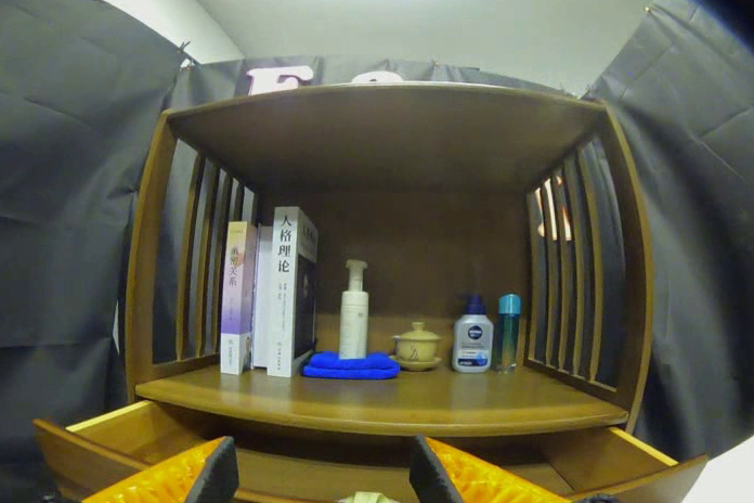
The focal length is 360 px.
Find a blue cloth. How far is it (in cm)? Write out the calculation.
Location: (374, 368)
Endpoints: (306, 365), (398, 365)
Apparent size = 398 - 306 = 92 px
Actual size ≈ 12.7 cm
Depth = focal length · actual size / apparent size = 360 · 12.7 / 92 = 49.7 cm
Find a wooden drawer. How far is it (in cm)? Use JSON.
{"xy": [277, 487], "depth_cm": 33.1}
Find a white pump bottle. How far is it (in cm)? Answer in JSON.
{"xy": [354, 297], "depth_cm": 54.7}
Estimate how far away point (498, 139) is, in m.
0.394
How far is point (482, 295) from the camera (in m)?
0.614
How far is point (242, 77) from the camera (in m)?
0.990
